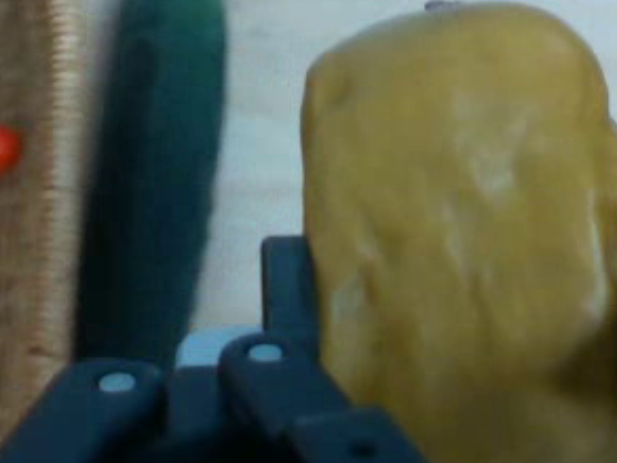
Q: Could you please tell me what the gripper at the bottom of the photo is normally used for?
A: Grasping and holding objects
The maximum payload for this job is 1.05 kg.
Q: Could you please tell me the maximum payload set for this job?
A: 1.05 kg
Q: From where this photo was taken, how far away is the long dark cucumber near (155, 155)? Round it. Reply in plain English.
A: The camera is 16 in from the long dark cucumber near (155, 155).
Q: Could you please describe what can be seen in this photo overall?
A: A large, lumpy yellow-brown object fills much of the right side, with a long dark green object that looks like a cucumber to its left on a pale surface. At the left edge is part of a brown woven item, possibly a basket, with something small and red on it. Dark gripper parts are visible along the bottom.
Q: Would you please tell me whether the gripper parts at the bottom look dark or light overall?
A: They look mostly dark.
